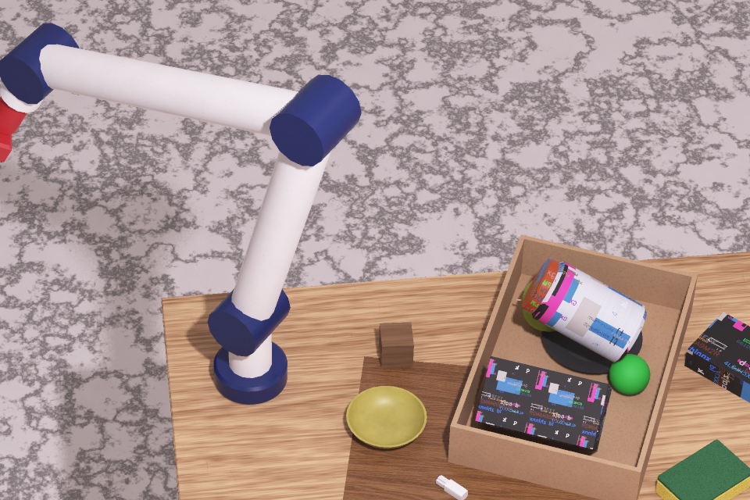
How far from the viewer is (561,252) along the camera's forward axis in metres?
3.373

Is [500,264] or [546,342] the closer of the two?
[546,342]

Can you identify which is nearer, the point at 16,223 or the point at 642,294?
the point at 642,294

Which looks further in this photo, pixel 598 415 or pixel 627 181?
pixel 627 181

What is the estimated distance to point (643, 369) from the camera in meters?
3.233

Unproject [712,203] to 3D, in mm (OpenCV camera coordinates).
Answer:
(694, -96, 4819)

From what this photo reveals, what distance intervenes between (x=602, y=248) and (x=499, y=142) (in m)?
0.368

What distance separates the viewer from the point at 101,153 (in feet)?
16.041

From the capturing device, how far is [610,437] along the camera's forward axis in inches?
126.43

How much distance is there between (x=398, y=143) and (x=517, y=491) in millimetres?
1871

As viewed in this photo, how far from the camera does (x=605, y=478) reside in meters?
3.106

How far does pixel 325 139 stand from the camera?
9.223 feet

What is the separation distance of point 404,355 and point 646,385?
33.9 cm

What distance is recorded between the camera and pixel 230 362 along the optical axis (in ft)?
10.606

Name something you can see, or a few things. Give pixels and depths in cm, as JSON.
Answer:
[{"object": "box", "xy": [544, 403], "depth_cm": 314.9}, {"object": "plug", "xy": [452, 487], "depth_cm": 313.0}]

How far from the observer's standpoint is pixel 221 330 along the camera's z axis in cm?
316.8

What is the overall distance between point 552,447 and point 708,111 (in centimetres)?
205.2

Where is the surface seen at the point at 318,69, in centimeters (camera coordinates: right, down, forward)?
(-12.3, -39.3, 509.1)
